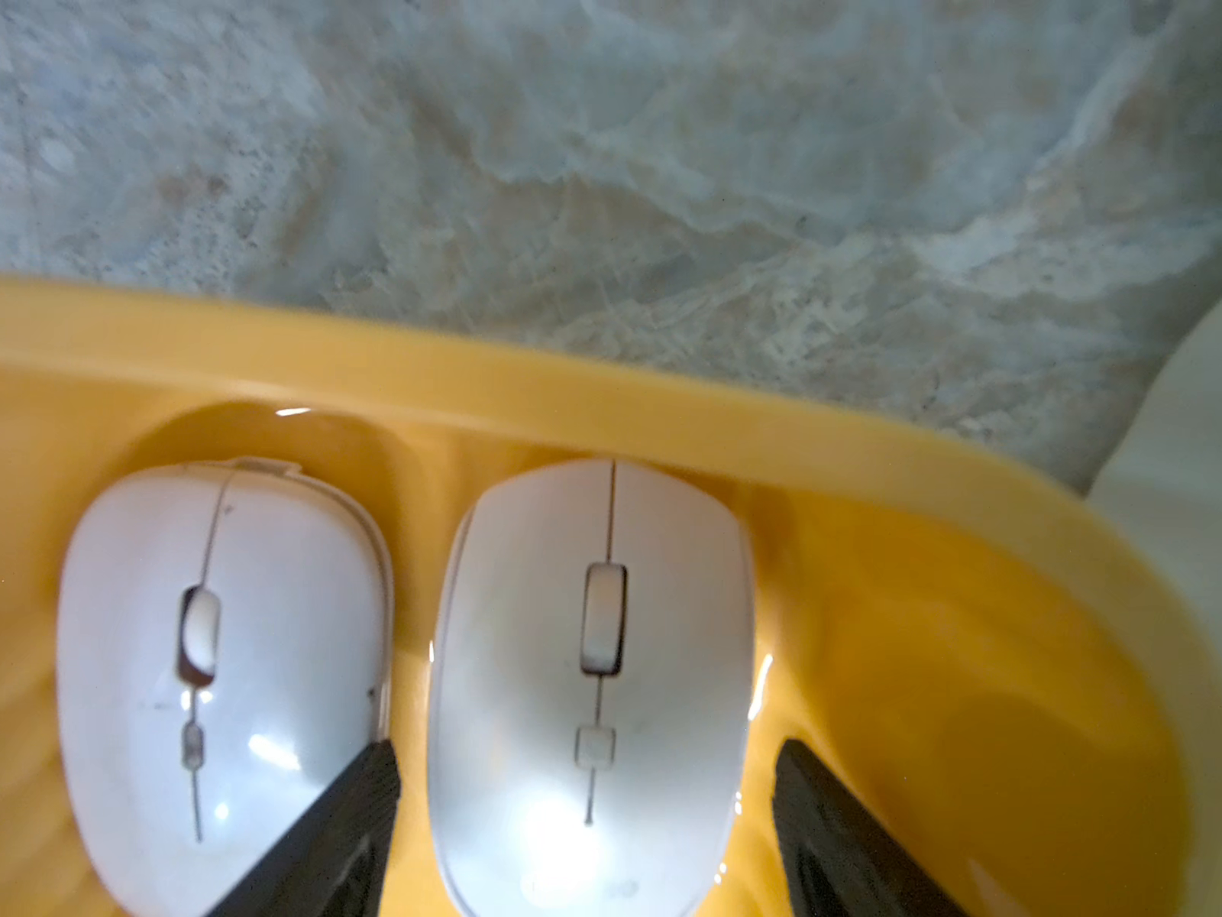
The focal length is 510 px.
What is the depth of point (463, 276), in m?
0.097
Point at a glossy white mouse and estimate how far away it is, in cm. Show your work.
Pixel: (227, 581)
Endpoints: (57, 688), (386, 688)
Span in pixels = 386 - 57 = 329 px
True span ~ 5.7 cm
Depth = focal length * true span / span in pixels = 510 * 5.7 / 329 = 8.8 cm
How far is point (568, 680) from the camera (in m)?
0.080
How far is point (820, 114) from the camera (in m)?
0.091
